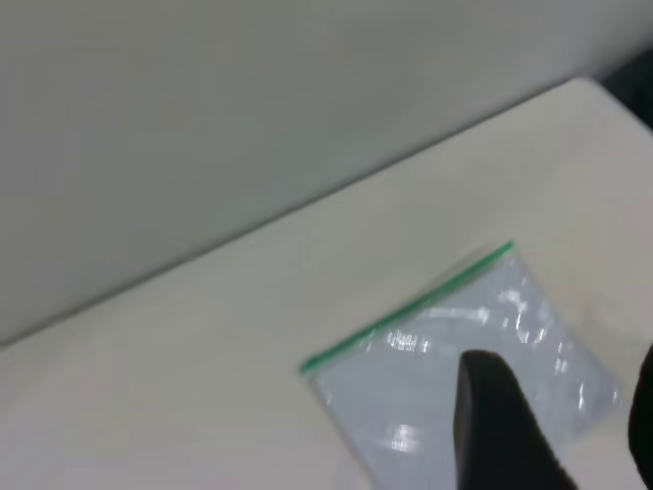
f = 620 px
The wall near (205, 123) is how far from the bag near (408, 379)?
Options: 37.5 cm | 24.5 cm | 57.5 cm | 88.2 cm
37.5 cm
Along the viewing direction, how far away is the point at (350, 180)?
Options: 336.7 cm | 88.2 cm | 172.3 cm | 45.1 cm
88.2 cm
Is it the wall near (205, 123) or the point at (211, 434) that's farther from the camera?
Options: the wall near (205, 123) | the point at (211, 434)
the point at (211, 434)
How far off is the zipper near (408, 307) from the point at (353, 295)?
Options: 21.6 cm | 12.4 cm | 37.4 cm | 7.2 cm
7.2 cm
